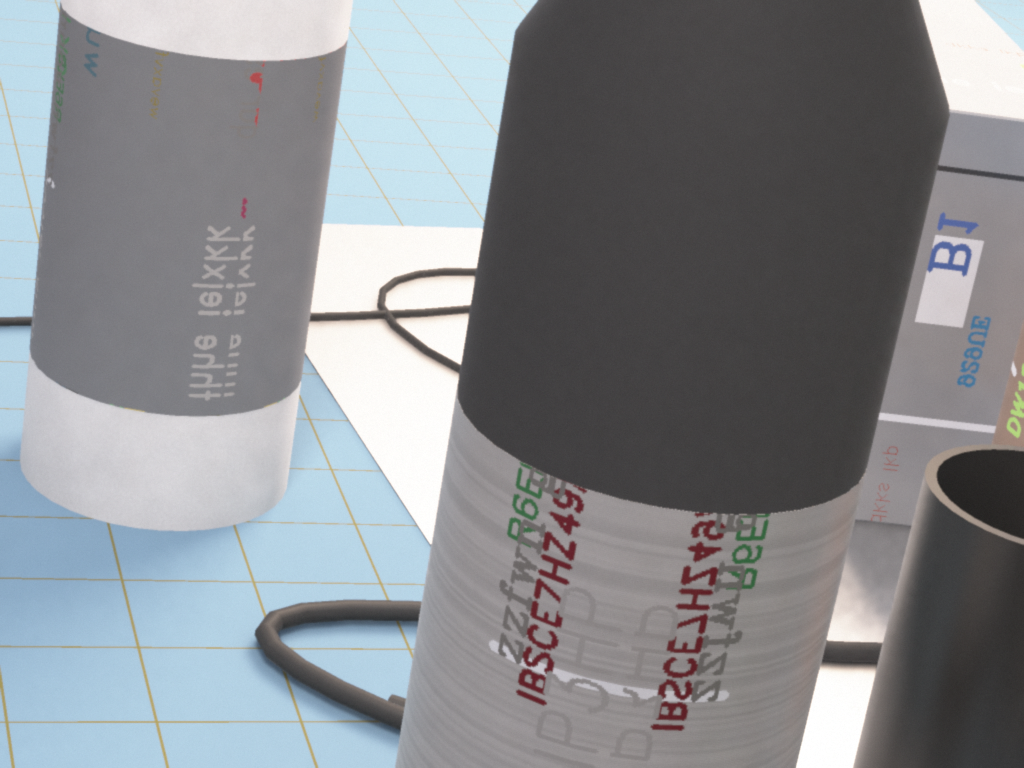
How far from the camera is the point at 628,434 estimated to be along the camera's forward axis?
0.476 meters

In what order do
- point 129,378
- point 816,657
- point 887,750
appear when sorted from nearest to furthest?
point 816,657 → point 887,750 → point 129,378

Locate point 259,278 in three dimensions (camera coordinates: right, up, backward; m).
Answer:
(-0.077, 0.032, -0.753)

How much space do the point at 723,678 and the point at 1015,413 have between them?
29.1cm

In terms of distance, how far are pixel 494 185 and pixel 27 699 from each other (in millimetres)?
253

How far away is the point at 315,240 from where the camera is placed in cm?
77.3

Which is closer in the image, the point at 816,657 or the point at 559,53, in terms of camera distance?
the point at 559,53

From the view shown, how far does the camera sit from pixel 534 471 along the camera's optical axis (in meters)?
0.488

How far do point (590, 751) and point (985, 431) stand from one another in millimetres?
386

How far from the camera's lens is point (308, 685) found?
69.7 centimetres

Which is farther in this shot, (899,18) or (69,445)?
(69,445)

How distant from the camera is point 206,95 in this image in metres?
0.720

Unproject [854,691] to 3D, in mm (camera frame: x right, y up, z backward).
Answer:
(104, -94, -748)

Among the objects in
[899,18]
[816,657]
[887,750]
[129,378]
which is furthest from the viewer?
[129,378]

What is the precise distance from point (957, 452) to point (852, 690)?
4.74 inches

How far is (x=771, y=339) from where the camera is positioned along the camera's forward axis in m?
0.468

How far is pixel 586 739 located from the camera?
1.644ft

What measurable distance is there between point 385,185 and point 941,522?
0.541m

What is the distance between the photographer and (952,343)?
839 mm

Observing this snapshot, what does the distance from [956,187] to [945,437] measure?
0.091 metres

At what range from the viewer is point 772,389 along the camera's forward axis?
47.3 cm

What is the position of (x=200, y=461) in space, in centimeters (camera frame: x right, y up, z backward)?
(-9.7, -2.4, -77.0)

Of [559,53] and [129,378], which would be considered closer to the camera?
[559,53]
